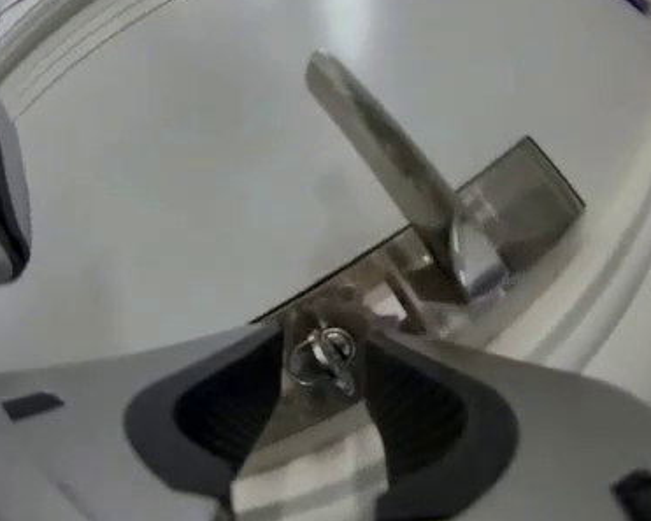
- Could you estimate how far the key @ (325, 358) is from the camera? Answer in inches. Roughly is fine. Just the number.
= 5
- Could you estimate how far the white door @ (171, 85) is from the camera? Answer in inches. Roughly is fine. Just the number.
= 8
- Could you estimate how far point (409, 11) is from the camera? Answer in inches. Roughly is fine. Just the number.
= 7
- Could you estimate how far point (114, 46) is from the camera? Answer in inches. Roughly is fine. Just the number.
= 9
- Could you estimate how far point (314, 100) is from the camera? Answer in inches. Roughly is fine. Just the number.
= 7
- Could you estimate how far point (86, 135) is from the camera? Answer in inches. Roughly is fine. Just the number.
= 8
